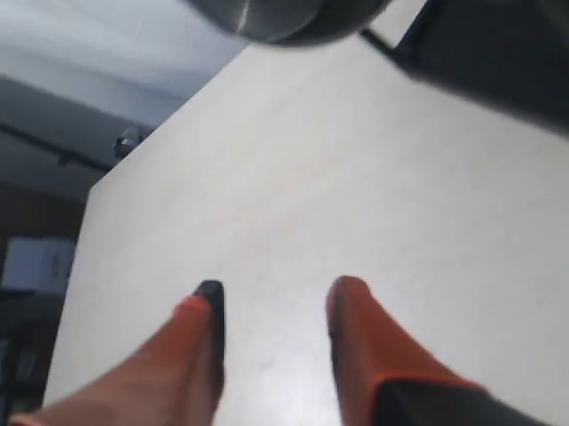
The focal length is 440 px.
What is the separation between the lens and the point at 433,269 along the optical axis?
31.5 centimetres

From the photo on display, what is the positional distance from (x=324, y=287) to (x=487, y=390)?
6.07 inches

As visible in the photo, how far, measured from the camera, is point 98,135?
100.0cm

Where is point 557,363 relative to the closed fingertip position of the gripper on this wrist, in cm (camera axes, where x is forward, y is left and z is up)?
(12.2, -15.1, -6.1)

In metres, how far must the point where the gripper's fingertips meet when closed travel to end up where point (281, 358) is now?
0.30

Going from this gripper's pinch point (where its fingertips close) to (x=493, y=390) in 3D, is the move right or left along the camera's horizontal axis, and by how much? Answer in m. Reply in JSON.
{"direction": "right", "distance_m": 0.125}

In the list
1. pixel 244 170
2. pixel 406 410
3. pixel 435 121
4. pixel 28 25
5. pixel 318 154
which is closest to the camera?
pixel 406 410

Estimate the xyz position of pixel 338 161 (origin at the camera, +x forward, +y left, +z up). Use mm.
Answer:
(428, -54, 33)

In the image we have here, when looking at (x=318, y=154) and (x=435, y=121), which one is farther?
(x=318, y=154)

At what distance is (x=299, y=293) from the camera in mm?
408

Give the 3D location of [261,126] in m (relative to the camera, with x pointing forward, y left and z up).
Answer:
(0.556, 0.027, 0.087)

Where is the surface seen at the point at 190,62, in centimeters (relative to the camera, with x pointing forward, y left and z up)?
(78.8, 16.6, 23.8)

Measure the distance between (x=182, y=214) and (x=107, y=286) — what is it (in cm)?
25.2

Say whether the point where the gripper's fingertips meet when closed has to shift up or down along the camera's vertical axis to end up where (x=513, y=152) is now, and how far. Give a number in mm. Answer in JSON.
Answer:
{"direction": "up", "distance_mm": 61}

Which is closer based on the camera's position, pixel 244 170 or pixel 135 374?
pixel 135 374

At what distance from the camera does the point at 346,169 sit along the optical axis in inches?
16.37

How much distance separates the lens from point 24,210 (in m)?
1.70

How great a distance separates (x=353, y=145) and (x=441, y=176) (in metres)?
0.10

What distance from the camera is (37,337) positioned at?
1.73 m

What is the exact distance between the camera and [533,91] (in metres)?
0.29

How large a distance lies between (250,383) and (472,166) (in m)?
0.28

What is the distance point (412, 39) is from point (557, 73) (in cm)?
13.1

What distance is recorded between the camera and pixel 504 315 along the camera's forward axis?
0.887ft

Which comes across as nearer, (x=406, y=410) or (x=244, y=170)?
(x=406, y=410)

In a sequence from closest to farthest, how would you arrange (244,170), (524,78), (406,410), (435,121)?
1. (406,410)
2. (524,78)
3. (435,121)
4. (244,170)

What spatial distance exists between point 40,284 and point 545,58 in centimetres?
172.7

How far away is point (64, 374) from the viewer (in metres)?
0.80
